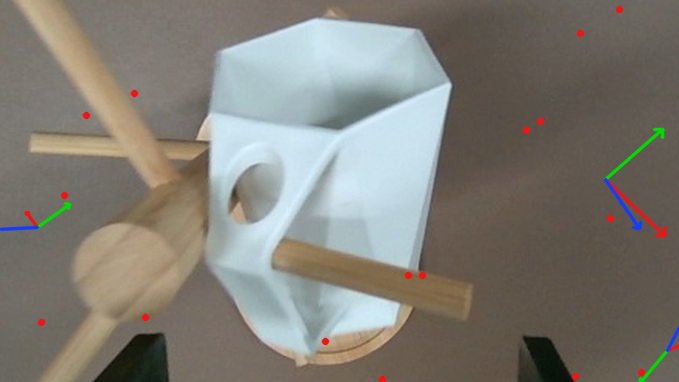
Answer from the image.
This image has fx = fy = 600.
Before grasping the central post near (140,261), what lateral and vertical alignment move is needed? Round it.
5 cm left and 4 cm up, then it's aligned.
